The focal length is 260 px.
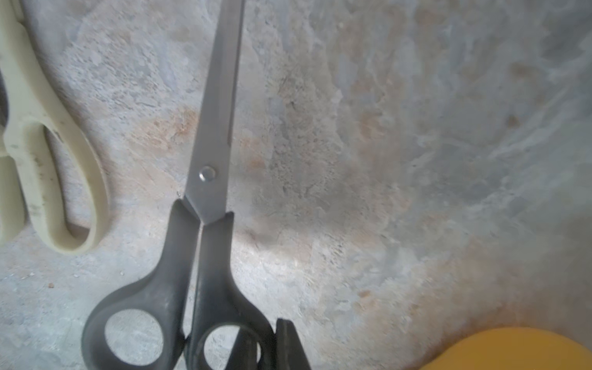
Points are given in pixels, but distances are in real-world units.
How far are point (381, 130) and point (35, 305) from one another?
22.2 centimetres

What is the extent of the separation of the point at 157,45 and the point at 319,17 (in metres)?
0.070

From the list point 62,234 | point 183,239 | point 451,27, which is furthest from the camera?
point 62,234

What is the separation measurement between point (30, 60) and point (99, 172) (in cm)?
5.4

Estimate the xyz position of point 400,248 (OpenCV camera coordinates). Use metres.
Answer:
(0.051, 0.029, 0.136)

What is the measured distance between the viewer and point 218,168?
3.32 inches

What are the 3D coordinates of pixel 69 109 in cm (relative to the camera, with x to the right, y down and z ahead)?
(-11.1, -3.4, 11.4)

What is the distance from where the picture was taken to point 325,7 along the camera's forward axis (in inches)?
4.08

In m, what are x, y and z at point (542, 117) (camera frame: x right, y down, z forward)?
(0.100, -0.026, 0.117)

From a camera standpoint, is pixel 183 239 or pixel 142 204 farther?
pixel 142 204

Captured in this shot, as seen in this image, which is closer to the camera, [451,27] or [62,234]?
[451,27]

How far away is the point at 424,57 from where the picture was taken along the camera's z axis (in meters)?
0.110

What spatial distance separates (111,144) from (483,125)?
170mm

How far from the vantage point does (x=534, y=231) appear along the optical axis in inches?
5.22

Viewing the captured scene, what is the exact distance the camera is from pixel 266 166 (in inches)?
4.83

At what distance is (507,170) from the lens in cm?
12.4

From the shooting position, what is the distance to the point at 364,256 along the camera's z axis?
13.7 centimetres

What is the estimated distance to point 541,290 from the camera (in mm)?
142

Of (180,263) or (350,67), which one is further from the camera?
(350,67)

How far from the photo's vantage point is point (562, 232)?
0.133 m

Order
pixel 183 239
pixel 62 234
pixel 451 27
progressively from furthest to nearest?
1. pixel 62 234
2. pixel 451 27
3. pixel 183 239

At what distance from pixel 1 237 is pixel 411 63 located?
21.3 centimetres

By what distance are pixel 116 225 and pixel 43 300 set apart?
0.077m
